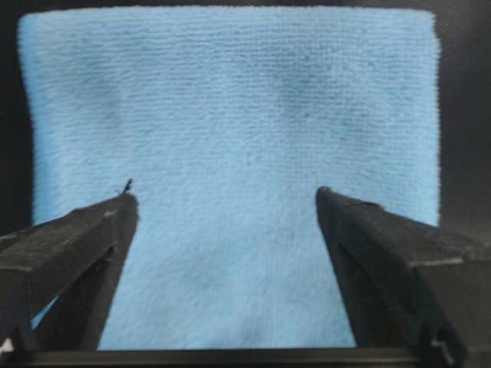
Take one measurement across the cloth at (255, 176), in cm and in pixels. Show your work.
Real size ≈ 14.6 cm
Endpoints: (35, 178), (439, 175)
Apparent size = √((439 − 35)² + (178 − 175)²) = 404 px
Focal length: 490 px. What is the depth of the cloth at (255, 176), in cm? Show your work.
Depth = focal length × real size ÷ apparent size = 490 × 14.6 ÷ 404 = 17.7 cm
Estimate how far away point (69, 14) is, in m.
0.160
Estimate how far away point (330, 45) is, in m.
0.162
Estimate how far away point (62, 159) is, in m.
0.173
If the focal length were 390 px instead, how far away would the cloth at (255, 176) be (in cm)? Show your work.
Depth = focal length × real size ÷ apparent size = 390 × 14.6 ÷ 404 = 14.1 cm
